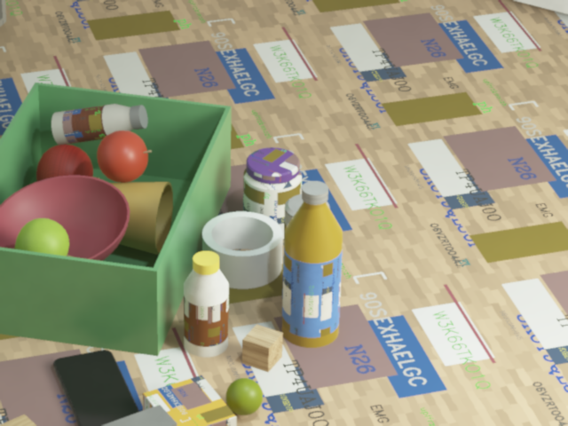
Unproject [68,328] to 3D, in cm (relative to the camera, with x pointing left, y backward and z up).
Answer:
(25.0, -251.7, -13.5)

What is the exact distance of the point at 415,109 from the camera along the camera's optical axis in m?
3.00

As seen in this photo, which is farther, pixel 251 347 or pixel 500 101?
pixel 500 101

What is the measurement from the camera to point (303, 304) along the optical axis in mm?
2500

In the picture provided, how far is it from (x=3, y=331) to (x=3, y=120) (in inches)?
19.44

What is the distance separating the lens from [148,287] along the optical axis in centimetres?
246.1

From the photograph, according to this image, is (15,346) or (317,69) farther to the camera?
(317,69)

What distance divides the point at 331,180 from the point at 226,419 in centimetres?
55.4

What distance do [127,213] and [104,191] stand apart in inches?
2.67

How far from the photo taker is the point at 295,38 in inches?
124.57

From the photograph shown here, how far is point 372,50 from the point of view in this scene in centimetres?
314.0

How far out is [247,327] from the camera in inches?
100.88

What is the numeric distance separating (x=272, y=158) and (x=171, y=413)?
43.8 centimetres

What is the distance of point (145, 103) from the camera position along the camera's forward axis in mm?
2776

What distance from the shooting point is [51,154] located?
107.77 inches

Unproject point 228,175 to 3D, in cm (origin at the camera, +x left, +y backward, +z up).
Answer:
(7.2, -280.2, 4.9)

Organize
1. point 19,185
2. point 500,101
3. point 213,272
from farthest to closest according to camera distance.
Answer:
1. point 500,101
2. point 19,185
3. point 213,272
